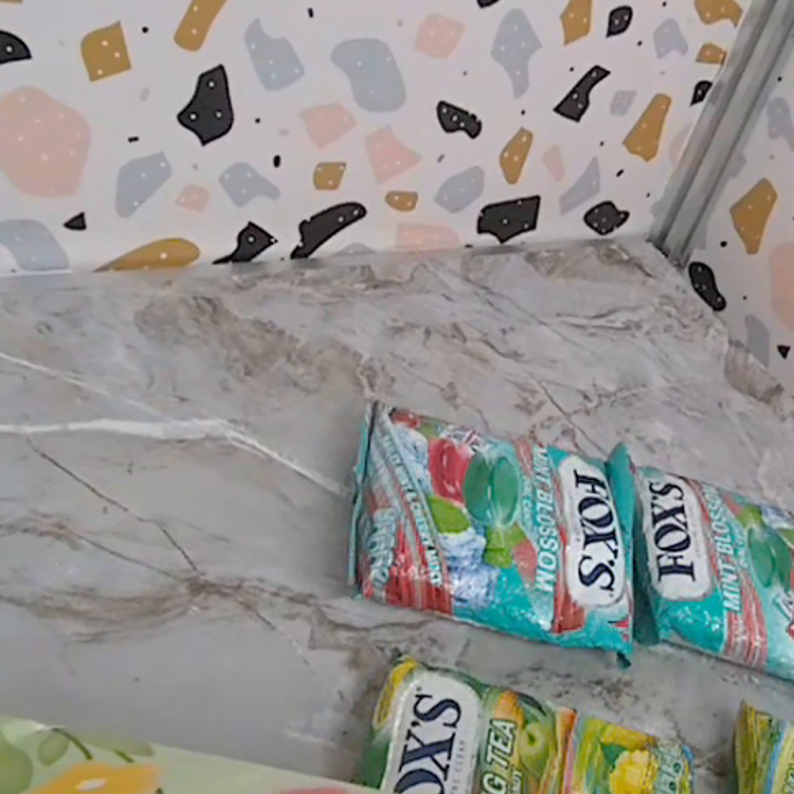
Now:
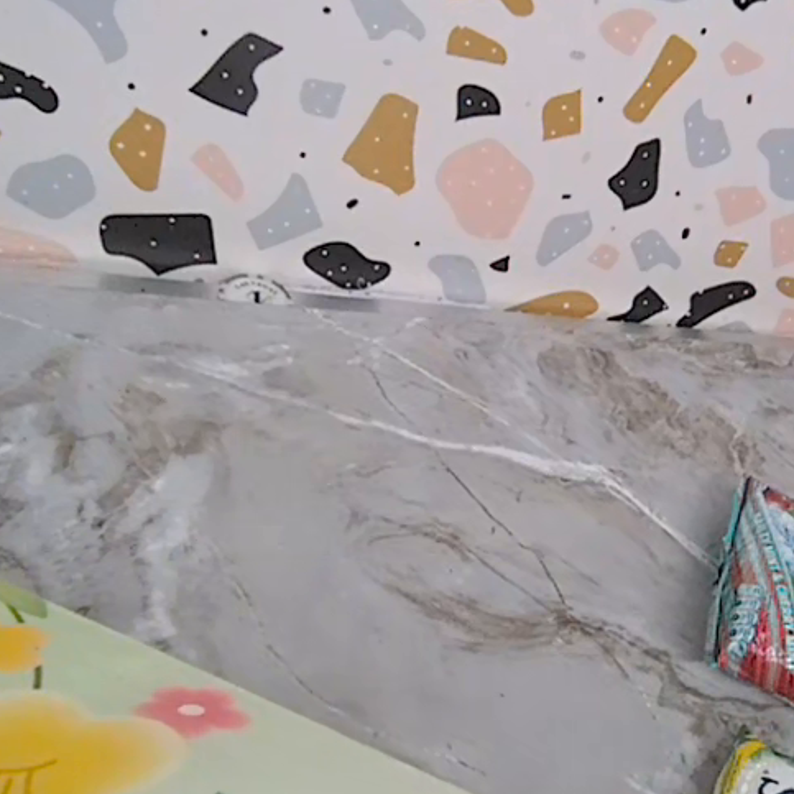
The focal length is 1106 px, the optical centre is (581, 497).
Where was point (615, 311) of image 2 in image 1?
[219, 253]
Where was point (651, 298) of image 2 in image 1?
[256, 234]
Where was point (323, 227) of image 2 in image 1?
out of view
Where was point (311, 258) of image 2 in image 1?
out of view
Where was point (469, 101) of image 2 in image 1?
out of view
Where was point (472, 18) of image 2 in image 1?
out of view
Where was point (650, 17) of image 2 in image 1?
out of view
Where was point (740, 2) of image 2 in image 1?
out of view
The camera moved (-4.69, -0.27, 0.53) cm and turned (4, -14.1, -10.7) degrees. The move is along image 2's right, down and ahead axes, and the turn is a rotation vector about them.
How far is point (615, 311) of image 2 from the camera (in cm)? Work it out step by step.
Same point in image 1: (219, 253)
Lens distortion: small, but non-square pixels can throw off triangulation
Depth ≈ 72.1 cm
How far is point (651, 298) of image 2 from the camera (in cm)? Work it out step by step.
Same point in image 1: (256, 234)
Lens distortion: small, but non-square pixels can throw off triangulation
Depth ≈ 72.2 cm
